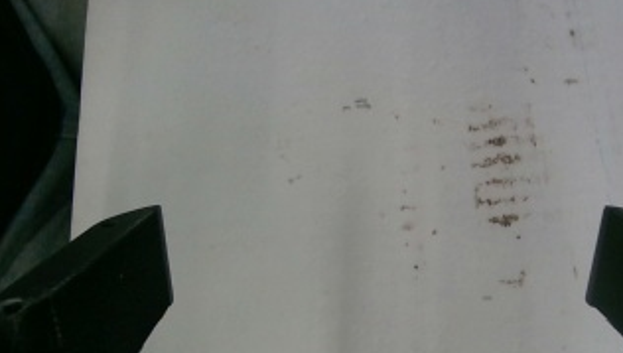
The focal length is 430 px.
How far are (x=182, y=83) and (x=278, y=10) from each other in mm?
73

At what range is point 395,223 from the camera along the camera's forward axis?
234 millimetres

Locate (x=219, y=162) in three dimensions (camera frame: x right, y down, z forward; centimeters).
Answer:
(-5.1, -0.8, 24.6)

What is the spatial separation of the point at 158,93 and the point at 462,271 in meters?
0.20

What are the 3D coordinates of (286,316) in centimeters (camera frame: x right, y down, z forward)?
(-1.3, 7.4, 22.6)

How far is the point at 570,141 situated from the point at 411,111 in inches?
3.73

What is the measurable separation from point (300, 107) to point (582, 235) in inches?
6.89

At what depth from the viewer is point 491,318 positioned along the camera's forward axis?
22.1 cm

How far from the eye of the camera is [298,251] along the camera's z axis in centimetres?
23.3

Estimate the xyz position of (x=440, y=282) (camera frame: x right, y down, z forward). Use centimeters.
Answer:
(7.0, 5.8, 22.7)

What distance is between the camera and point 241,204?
24.0 cm

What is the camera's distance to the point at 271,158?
0.804 ft

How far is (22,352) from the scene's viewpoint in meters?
0.06

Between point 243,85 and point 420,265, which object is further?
point 243,85

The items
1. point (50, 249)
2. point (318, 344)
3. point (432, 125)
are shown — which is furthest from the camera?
point (50, 249)

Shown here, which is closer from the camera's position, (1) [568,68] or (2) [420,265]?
(2) [420,265]

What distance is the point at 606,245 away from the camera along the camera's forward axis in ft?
0.28

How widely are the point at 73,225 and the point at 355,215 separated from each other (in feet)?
0.51

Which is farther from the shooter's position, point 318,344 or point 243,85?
point 243,85

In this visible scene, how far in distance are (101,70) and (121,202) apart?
80mm

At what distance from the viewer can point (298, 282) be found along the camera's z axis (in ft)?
0.75

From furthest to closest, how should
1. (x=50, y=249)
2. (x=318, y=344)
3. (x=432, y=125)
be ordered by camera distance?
(x=50, y=249) > (x=432, y=125) > (x=318, y=344)

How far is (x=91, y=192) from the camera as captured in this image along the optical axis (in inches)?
9.64
